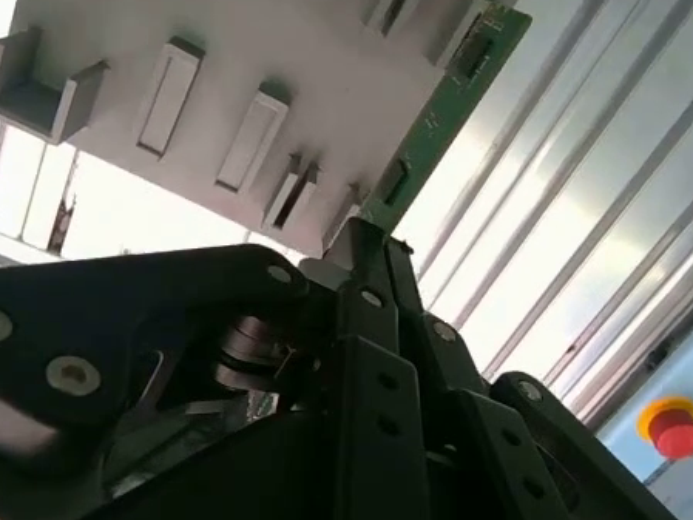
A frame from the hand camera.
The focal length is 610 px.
Is the point at column 226, row 361 nearer the camera than the point at column 615, row 428, or is it the reverse? point at column 226, row 361
Estimate the camera's range to the point at column 297, row 477. (Unit: inches) Round it. Number only. 3
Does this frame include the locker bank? no
Give a pixel on a red stop button, and its distance along the optical axis in inches. column 675, row 434, 14 inches
